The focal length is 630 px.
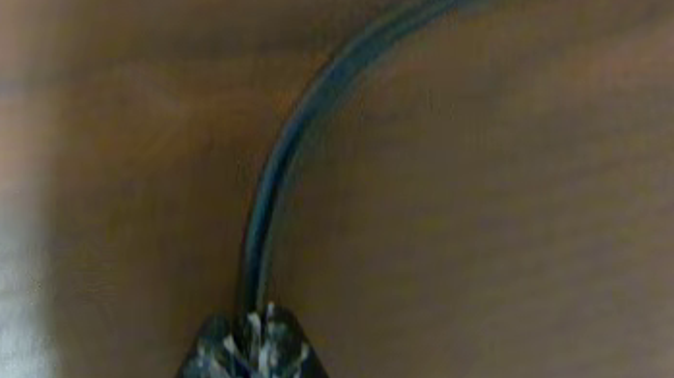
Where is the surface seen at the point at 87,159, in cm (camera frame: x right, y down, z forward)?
(-3.8, -0.4, 9.1)

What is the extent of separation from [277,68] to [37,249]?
47 millimetres

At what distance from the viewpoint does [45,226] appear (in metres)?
0.092

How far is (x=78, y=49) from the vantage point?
0.088 m

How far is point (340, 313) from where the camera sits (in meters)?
0.102

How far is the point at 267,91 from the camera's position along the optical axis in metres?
0.094

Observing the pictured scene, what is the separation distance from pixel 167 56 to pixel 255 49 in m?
0.013

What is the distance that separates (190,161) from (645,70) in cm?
7.1

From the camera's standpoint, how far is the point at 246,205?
9.7 cm

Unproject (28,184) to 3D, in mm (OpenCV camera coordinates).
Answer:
(-47, -1, 90)

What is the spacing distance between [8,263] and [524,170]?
8.2cm

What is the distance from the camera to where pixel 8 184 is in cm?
9.0

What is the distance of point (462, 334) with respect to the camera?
0.347 ft

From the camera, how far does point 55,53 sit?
8.8 cm

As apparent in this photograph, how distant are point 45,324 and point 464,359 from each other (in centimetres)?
6.7

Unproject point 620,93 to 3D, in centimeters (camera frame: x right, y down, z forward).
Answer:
(4.3, -1.5, 10.3)

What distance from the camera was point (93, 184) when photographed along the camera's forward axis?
3.62 inches

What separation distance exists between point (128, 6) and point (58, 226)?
3.5 centimetres
